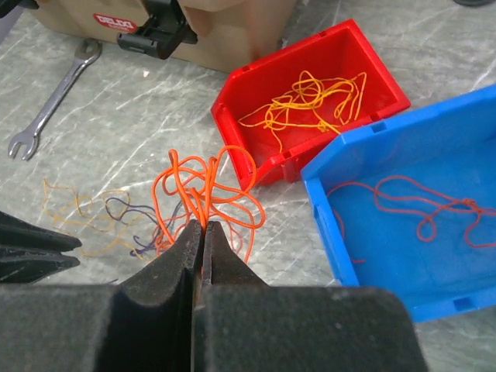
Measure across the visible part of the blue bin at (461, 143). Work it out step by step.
Real span ~ 15.2 cm
Edges: (416, 110), (474, 309)
Apparent span = sqrt((474 - 416)**2 + (309 - 110)**2) = 207 px
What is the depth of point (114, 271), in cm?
41.6
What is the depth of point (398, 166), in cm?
35.8
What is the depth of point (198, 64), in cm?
47.3
